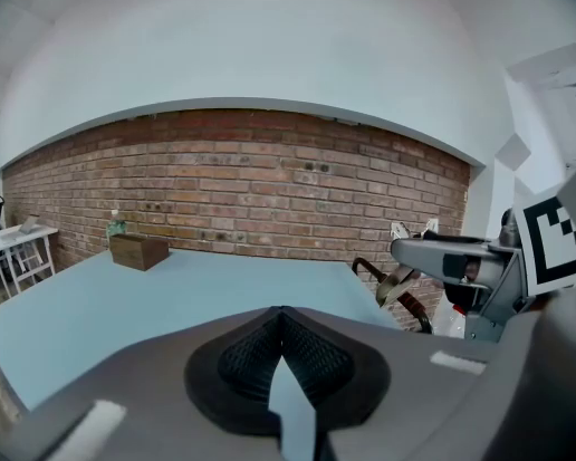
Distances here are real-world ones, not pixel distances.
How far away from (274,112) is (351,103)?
12.58 inches

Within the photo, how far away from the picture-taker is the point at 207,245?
29.13 inches

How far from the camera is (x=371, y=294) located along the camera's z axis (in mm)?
545

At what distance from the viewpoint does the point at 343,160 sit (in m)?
0.70

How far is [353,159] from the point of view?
0.70 meters

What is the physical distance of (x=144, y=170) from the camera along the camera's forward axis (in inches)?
25.02

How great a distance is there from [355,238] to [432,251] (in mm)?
698

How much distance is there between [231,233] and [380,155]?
0.79 metres

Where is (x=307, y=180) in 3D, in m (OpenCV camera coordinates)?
(0.086, -0.218, 0.710)

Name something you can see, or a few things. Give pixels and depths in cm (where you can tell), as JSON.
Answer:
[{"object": "brown box", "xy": [138, 251], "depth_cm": 47.1}, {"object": "brick wall", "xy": [258, 185], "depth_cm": 70.0}, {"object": "white desk", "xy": [18, 239]}]

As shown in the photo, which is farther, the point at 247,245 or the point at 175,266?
the point at 247,245

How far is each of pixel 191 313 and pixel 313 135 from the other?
2.557 feet

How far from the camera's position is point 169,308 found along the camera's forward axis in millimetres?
366

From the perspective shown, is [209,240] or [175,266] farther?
[209,240]

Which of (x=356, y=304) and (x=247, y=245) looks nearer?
(x=356, y=304)

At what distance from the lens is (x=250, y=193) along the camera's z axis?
0.70 metres

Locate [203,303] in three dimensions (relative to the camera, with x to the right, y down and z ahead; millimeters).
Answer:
(-233, 205, 420)

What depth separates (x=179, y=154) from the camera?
2.093 ft
